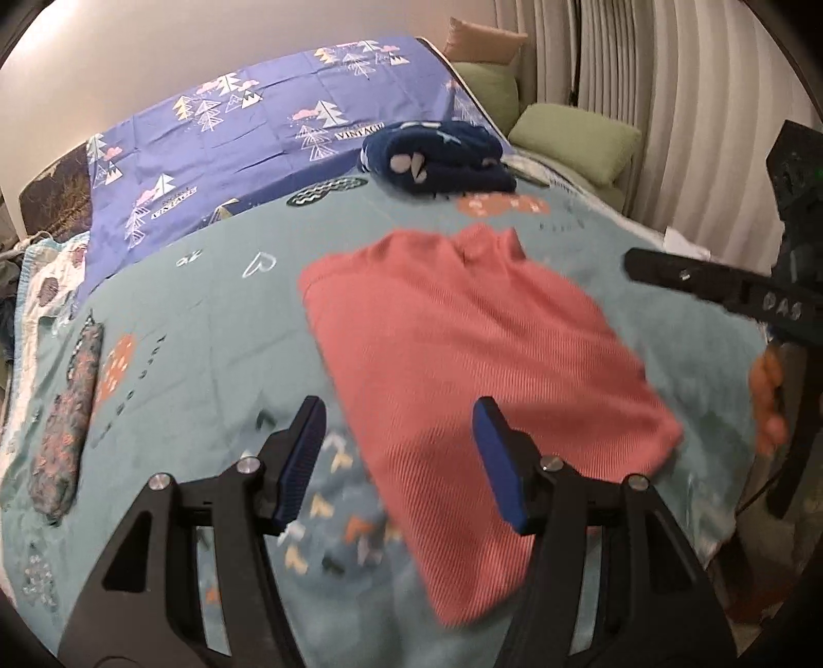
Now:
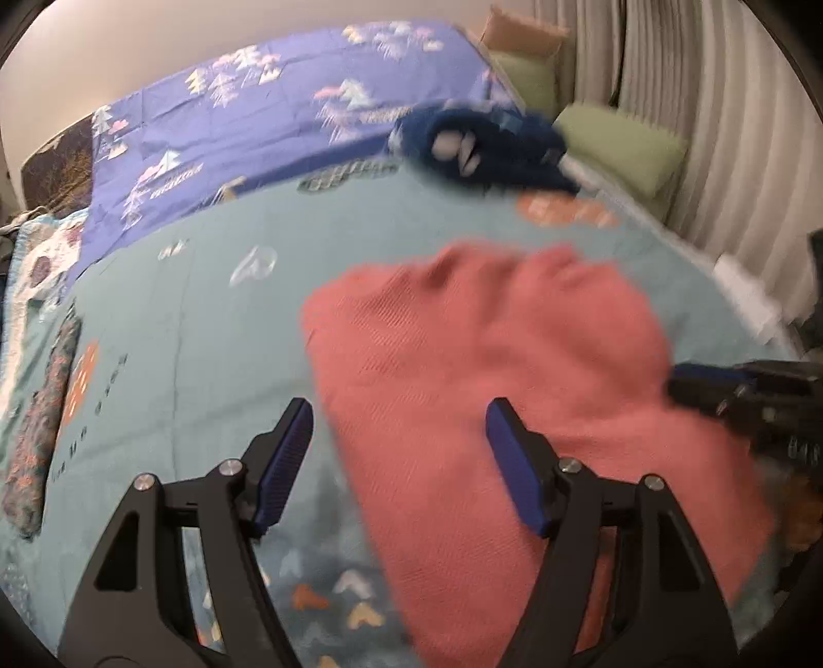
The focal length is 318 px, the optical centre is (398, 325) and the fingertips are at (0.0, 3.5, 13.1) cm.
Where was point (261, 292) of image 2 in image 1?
[267, 284]
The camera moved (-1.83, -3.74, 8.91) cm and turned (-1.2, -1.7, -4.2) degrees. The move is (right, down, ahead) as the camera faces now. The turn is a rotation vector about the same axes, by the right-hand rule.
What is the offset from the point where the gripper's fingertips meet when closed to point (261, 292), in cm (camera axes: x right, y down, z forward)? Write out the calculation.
Match in image 1: (267, 284)
Lens distortion: too large to triangulate
Depth by eye ≈ 21.8 cm
Right of the camera ≈ -10.1 cm
Down from the camera ≈ -2.4 cm
Offset = (right, down, depth) − fingertips = (-10.1, -2.4, 21.8) − (0.0, 3.5, 13.1) = (-10.1, -5.9, 8.7) cm
Between the fingers? no
